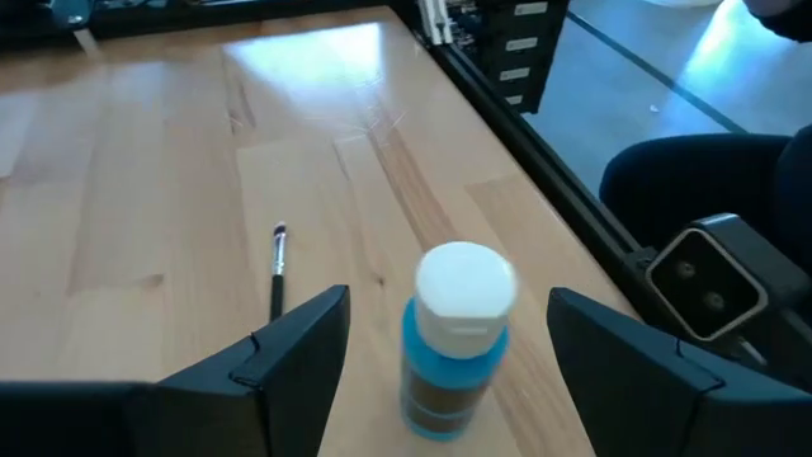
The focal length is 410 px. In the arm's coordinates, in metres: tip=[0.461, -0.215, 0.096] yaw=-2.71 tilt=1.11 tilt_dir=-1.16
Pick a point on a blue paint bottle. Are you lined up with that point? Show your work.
Blue paint bottle: at (457, 338)
Where the gripper would land if lowered straight down: (447, 304)
Error right in the picture ~ 0.003 m
Error up in the picture ~ -0.008 m
Picture right, in the arm's axes = (cos(yaw), sin(yaw)) = (cos(-2.71), sin(-2.71)) = (-0.908, -0.418)
Picture up, in the arm's axes = (-sin(yaw), cos(yaw)) = (0.418, -0.908)
Move = error right * picture right + error up * picture up = 0.003 * (-0.908, -0.418) + (-0.008) * (0.418, -0.908) = (-0.006, 0.006) m
Goal = tip + move = (0.461, -0.215) + (-0.006, 0.006) = (0.455, -0.209) m
Distance to move = sqrt((-0.006)**2 + 0.006**2) = 0.008 m
Lined up (within 0.02 m)? 0.008 < 0.02, so yes
